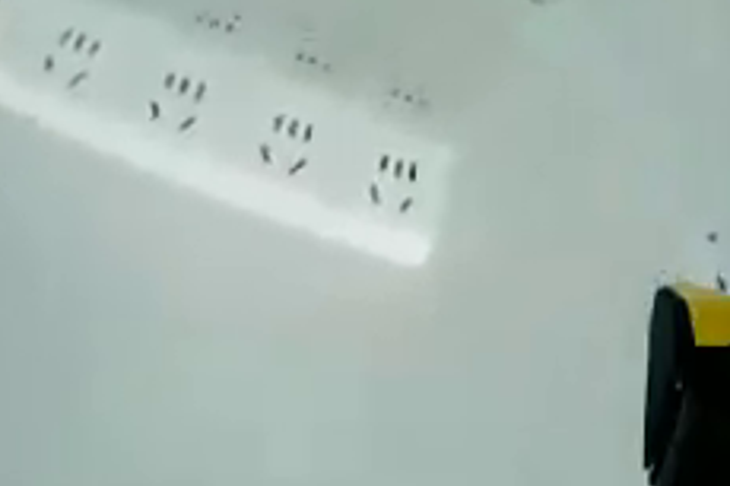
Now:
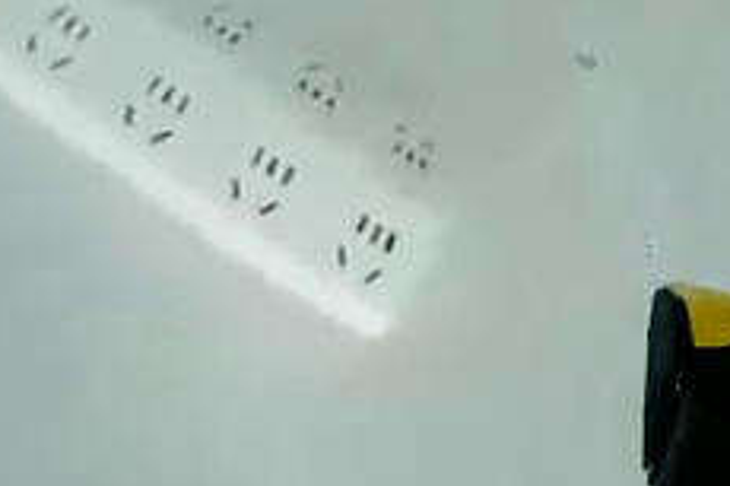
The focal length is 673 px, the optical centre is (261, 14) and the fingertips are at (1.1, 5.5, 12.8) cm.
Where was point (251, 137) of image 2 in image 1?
[267, 108]
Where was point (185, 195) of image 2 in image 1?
[220, 170]
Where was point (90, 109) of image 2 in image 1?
[117, 113]
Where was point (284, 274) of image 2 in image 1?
[324, 222]
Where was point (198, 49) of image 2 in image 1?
[199, 42]
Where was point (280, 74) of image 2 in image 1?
[278, 50]
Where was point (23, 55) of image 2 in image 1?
[43, 77]
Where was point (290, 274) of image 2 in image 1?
[330, 221]
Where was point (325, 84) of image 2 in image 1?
[318, 51]
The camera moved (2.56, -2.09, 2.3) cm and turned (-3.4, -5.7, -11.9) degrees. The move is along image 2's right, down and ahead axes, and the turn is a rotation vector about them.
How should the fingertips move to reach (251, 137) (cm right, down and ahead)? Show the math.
Match in image 1: (267, 108)
Lens distortion: small
Without the rotation = (267, 108) rotated by (3.4, 5.7, 11.9) degrees = (318, 74)
Shift in x = 318 − 251 = 67 px
Pixels from centre = 318 − 261 = 57 px
Depth = (focal length × move right − pixels from centre × move ahead) ÷ shift = (673 × 2.56 − 57 × 2.3) ÷ 67 = (1722.88 − 131.1) ÷ 67 = 1591.78 ÷ 67 = 23.8 cm
Right of the camera = (x − centre x) × depth ÷ focal length = (251 − 261) × 23.8 ÷ 673 = -0.4 cm
Down from the camera = (y − centre y) × depth ÷ focal length = (137 − 14) × 23.8 ÷ 673 = 4.3 cm
Offset = (right, down, depth) − fingertips = (-0.4, 4.3, 23.8) − (1.1, 5.5, 12.8) = (-1.5, -1.2, 11.0) cm
Between the fingers? no
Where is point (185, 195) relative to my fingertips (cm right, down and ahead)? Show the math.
Match in image 1: (220, 170)
Lens distortion: small
Without the rotation = (220, 170) rotated by (3.4, 5.7, 11.9) degrees = (260, 124)
Shift in x = 260 − 185 = 75 px
Pixels from centre = 260 − 261 = -1 px
Depth = (focal length × move right − pixels from centre × move ahead) ÷ shift = (673 × 2.56 − (-1) × 2.3) ÷ 75 = (1722.88 − (-2.3)) ÷ 75 = 1725.18 ÷ 75 = 23.0 cm
Right of the camera = (x − centre x) × depth ÷ focal length = (185 − 261) × 23.0 ÷ 673 = -2.6 cm
Down from the camera = (y − centre y) × depth ÷ focal length = (195 − 14) × 23.0 ÷ 673 = 6.2 cm
Offset = (right, down, depth) − fingertips = (-2.6, 6.2, 23.0) − (1.1, 5.5, 12.8) = (-3.7, 0.7, 10.2) cm
Between the fingers? no
